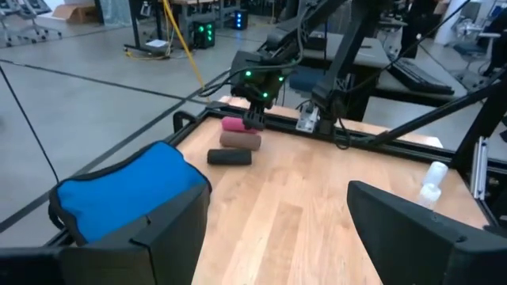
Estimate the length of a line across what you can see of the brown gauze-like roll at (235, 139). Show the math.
True size ≈ 10.7 cm
Opposite edges: (220, 138), (260, 143)
Size in the image = √((260 - 220)² + (143 - 138)²) = 40 px
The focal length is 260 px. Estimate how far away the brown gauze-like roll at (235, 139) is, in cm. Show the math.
Distance from the camera = focal length · true size / size in the image = 260 · 10.7 / 40 = 69.5 cm
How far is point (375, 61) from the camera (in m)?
1.02
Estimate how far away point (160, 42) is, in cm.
441.2
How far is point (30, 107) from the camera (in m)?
2.57
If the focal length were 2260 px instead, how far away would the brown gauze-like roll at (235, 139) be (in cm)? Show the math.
Distance from the camera = focal length · true size / size in the image = 2260 · 10.7 / 40 = 604.5 cm
